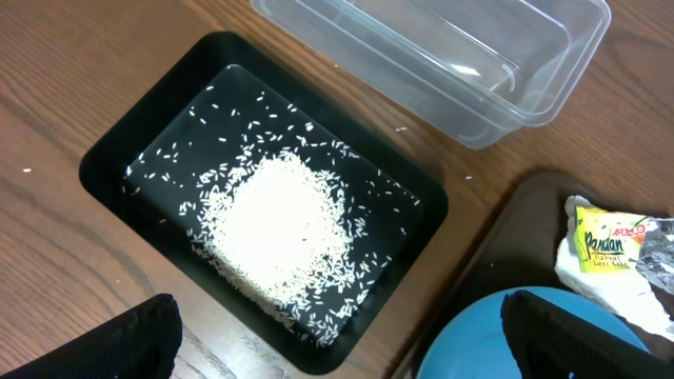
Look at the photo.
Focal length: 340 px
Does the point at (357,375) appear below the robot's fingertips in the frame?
Yes.
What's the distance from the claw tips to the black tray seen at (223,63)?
I'd put it at 31.4 cm.
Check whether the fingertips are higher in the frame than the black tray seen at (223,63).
No.
